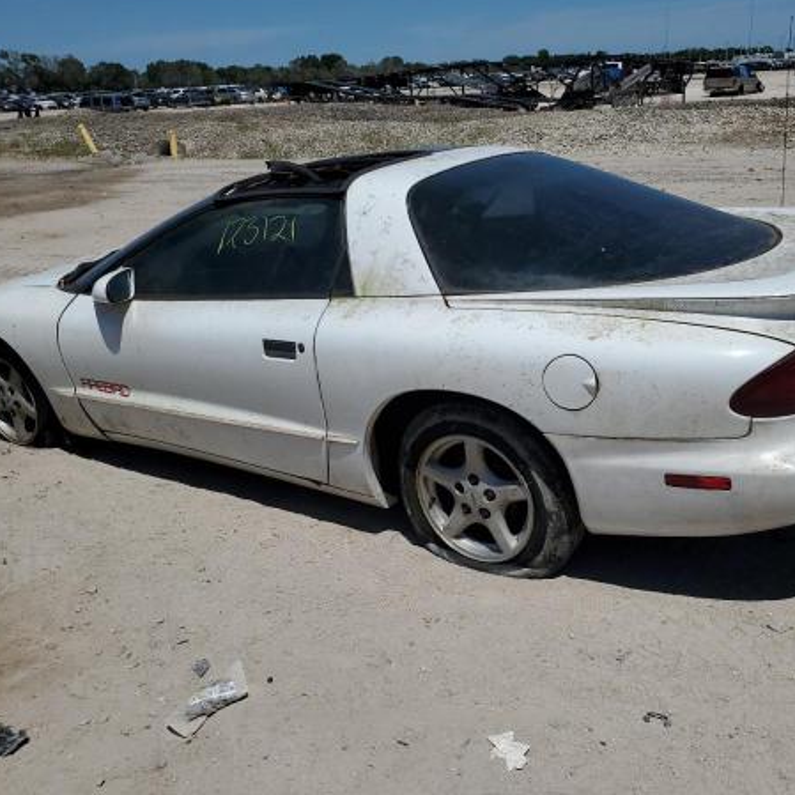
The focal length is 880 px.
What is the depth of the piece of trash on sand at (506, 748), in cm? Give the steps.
Endpoints: (489, 750), (529, 750)
True span ≈ 11.0 cm
Apparent span = 529 − 489 = 40 px
Distance from the camera = focal length × true span ÷ apparent span = 880 × 11.0 ÷ 40 = 242.0 cm
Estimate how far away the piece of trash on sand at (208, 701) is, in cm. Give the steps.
Endpoints: (168, 731), (246, 672)
True span ≈ 29.7 cm
Apparent span = √((246 − 168)² + (731 − 672)²) = 98 px
Distance from the camera = focal length × true span ÷ apparent span = 880 × 29.7 ÷ 98 = 266.7 cm
